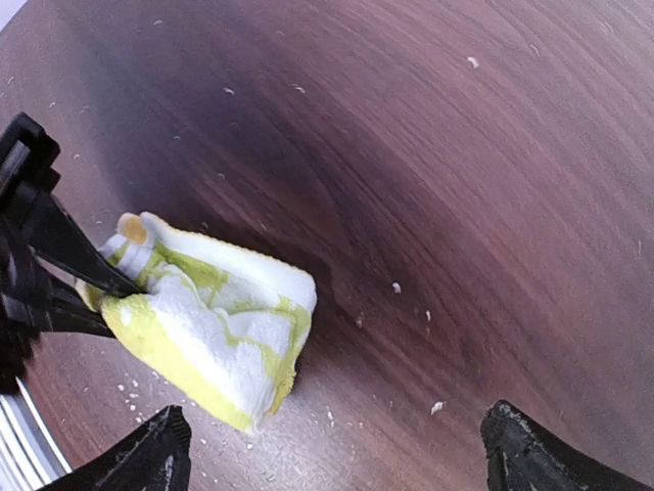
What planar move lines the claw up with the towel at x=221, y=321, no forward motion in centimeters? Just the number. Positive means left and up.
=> [+4.8, +0.2]
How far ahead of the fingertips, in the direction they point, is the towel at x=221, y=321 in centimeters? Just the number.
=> 5.0
